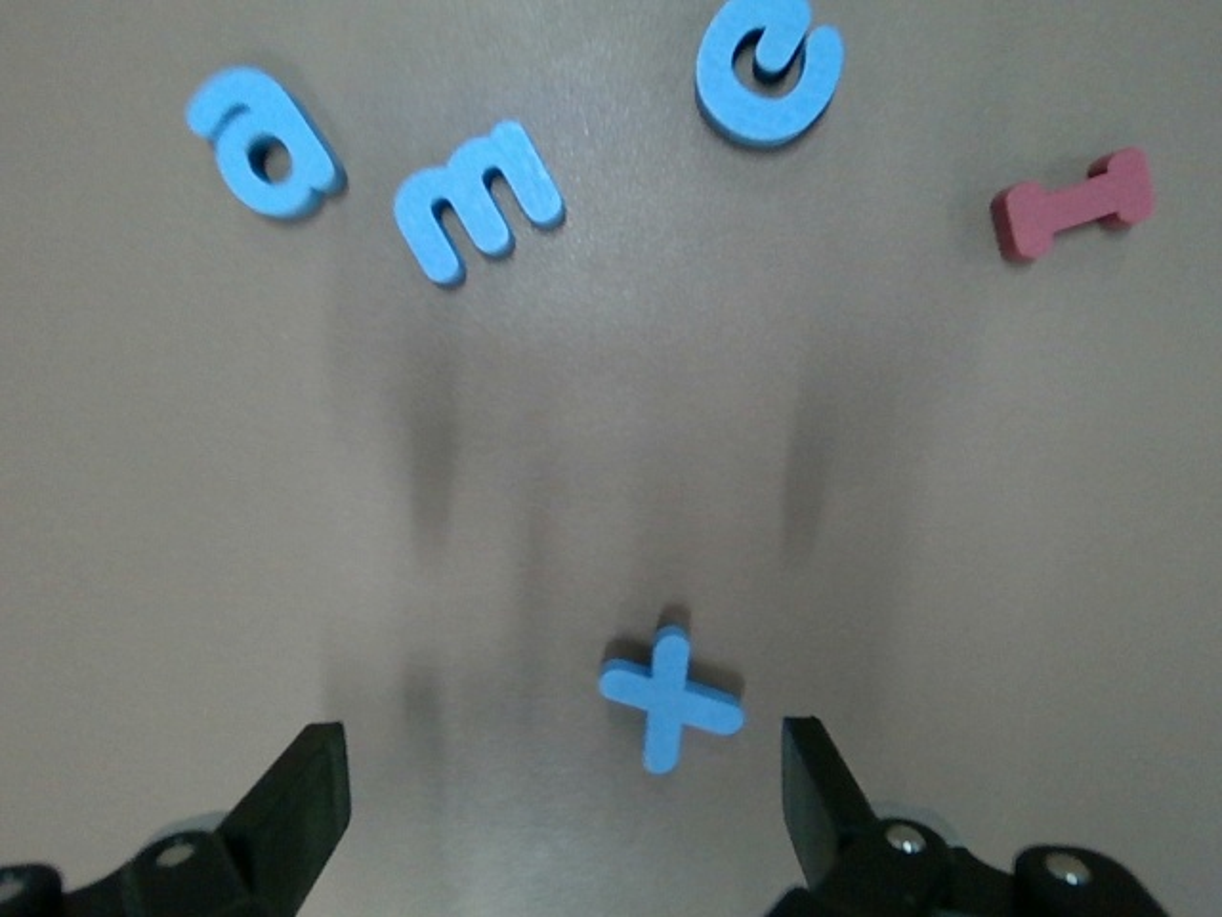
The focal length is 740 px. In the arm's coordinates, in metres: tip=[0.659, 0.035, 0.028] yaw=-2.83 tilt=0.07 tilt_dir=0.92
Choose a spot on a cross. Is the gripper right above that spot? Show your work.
Cross: pixel (659, 688)
Going straight down, the gripper lands at: (578, 672)
Error right in the image ≈ 0.021 m
Error up in the image ≈ -0.001 m
Image right, in the arm's axes = (cos(yaw), sin(yaw)) = (cos(-2.83), sin(-2.83)) = (-0.952, -0.307)
Image up, in the arm's axes = (-sin(yaw), cos(yaw)) = (0.307, -0.952)
Move = error right · image right + error up · image up = 0.021 · (-0.952, -0.307) + (-0.001) · (0.307, -0.952) = (-0.020, -0.005) m
Target = tip + move = (0.659, 0.035) + (-0.020, -0.005) = (0.639, 0.030) m
Length of the move = √((-0.020)² + (-0.005)²) = 0.021 m
Lined up (within 0.02 m)? 0.021 ≥ 0.02, so no
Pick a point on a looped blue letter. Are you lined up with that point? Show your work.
Looped blue letter: pixel (243, 113)
Going straight down, the gripper lands at: (578, 672)
Error right in the image ≈ -0.073 m
Error up in the image ≈ 0.138 m
Image right, in the arm's axes = (cos(yaw), sin(yaw)) = (cos(-2.83), sin(-2.83)) = (-0.952, -0.307)
Image up, in the arm's axes = (-sin(yaw), cos(yaw)) = (0.307, -0.952)
Move = error right · image right + error up · image up = -0.073 · (-0.952, -0.307) + 0.138 · (0.307, -0.952) = (0.112, -0.109) m
Target = tip + move = (0.659, 0.035) + (0.112, -0.109) = (0.771, -0.074) m
Length of the move = √(0.112² + (-0.109)²) = 0.156 m
Lined up (within 0.02 m)? 0.156 ≥ 0.02, so no
